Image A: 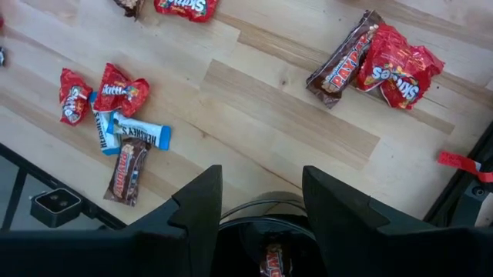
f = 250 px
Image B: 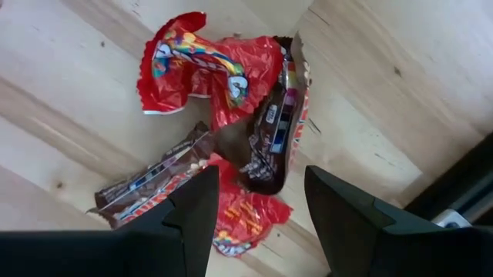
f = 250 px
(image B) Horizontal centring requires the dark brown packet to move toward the right.
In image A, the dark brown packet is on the left.
